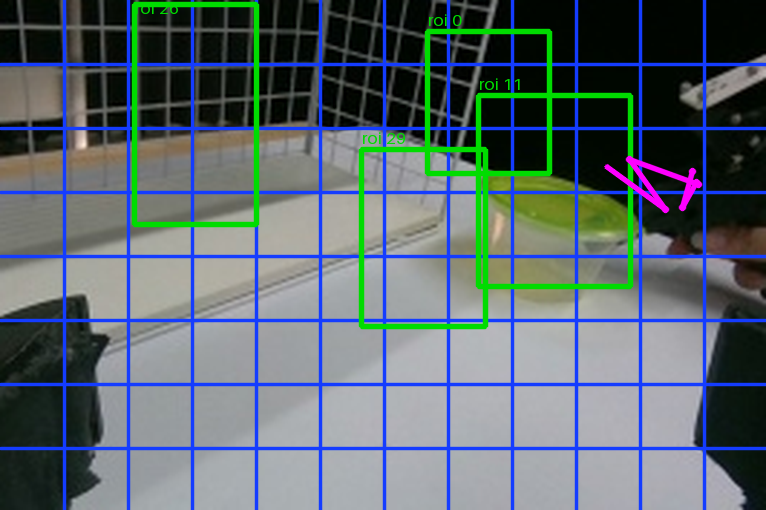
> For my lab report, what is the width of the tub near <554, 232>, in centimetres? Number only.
9.2
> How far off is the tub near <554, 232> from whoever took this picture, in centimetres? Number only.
38.5
